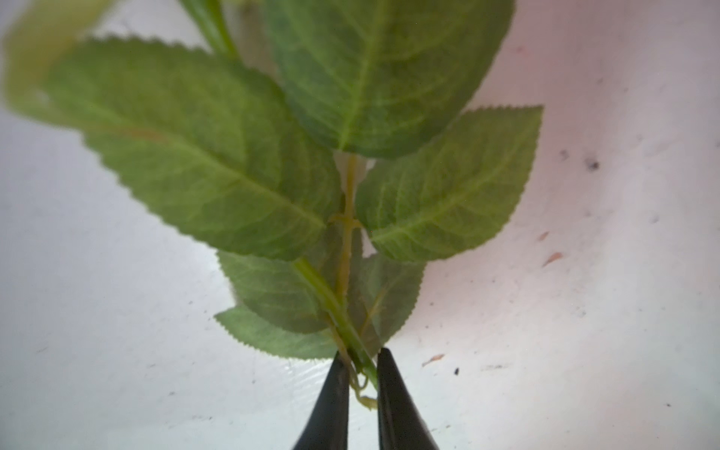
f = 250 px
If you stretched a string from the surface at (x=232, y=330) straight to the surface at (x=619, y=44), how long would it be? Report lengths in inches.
5.7 inches.

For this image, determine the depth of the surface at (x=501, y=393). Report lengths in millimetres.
134 millimetres.

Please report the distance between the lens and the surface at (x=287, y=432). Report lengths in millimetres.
121 millimetres.

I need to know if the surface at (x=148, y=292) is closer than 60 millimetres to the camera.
Nope.

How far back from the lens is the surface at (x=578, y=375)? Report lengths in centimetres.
13.7 centimetres.

